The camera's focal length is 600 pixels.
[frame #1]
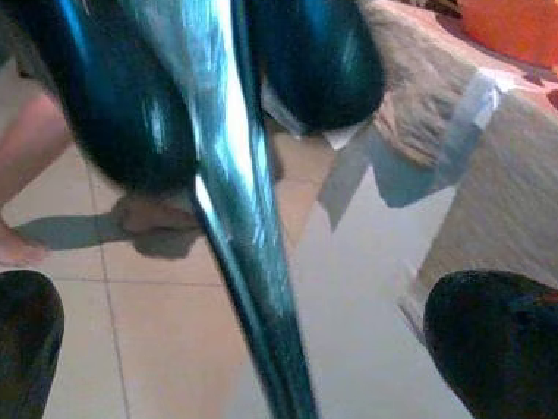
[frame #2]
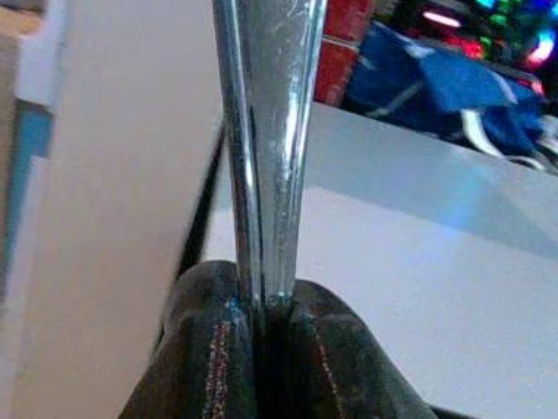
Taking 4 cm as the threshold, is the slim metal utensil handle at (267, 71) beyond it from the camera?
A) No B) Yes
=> B
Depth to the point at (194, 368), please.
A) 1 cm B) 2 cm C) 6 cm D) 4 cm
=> C
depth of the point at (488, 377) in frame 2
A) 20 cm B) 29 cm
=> B
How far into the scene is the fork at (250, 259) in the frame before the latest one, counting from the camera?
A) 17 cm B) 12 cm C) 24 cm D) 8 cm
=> D
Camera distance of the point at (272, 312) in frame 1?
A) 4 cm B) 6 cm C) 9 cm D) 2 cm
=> C
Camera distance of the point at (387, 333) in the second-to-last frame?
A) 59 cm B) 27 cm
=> A
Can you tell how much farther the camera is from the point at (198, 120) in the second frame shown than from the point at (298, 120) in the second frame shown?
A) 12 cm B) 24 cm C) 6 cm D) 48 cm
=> B
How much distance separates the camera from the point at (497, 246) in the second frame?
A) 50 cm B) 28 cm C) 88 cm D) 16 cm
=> A
